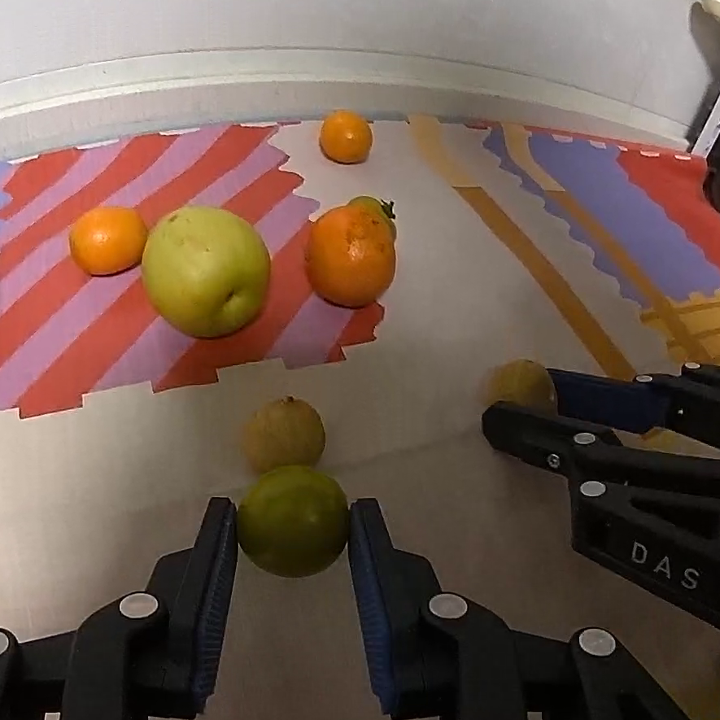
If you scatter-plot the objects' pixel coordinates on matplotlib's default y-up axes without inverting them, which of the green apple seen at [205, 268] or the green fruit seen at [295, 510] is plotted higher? The green fruit
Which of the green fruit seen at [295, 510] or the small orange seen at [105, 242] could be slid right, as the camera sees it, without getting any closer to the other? The green fruit
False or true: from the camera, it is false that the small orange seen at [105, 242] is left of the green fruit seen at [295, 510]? False
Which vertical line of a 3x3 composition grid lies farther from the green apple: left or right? Right
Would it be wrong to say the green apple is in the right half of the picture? Yes
